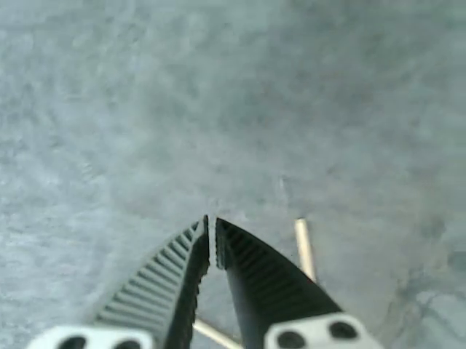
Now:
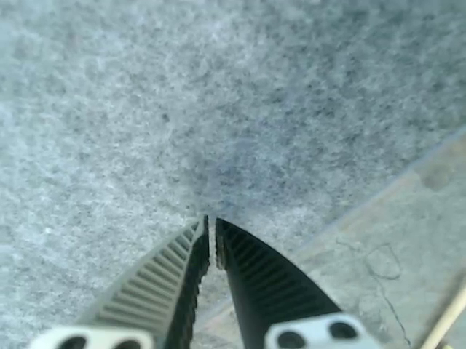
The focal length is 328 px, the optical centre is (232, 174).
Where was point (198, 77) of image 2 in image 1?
out of view
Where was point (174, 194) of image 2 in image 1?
[12, 221]
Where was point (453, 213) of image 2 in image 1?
[211, 181]
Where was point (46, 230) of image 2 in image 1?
out of view
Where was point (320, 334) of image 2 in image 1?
on the gripper
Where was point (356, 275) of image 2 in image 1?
hidden
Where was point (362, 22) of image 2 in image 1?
[34, 89]
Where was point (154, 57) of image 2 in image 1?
out of view
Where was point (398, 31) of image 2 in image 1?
[58, 85]
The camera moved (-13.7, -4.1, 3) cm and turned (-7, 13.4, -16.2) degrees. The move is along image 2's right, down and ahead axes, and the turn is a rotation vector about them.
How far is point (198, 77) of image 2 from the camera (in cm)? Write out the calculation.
In image 1: out of view, so can't triangulate
Depth by eye ≈ 9.3 cm
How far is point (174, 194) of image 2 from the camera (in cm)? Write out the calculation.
In image 1: (12, 221)
Lens distortion: small
Corrected for the turn = (12, 221) rotated by (7, -13.4, 16.2) degrees = (-122, 97)
Shift in x = -122 - 174 = -296 px
Pixels from centre = -122 - 232 = -354 px
Depth = (focal length × move right - pixels from centre × move ahead) / shift = (328 × (-13.7) - (-354) × 3) / (-296) = (-4493.6 - (-1062)) / (-296) = -3431.6 / (-296) = 11.6 cm
